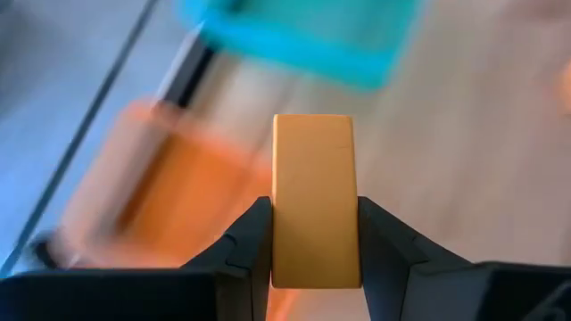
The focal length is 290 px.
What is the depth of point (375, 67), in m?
0.220
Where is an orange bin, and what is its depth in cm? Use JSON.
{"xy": [170, 191], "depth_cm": 27.7}
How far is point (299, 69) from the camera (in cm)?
26.7
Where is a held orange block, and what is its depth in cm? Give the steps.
Pixel: (314, 201)
Edges: (316, 114), (316, 288)
Apparent size = 288 − 114 = 174 px
Actual size ≈ 5.6 cm
Depth = focal length × actual size / apparent size = 290 × 5.6 / 174 = 9.3 cm
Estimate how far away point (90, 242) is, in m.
0.234
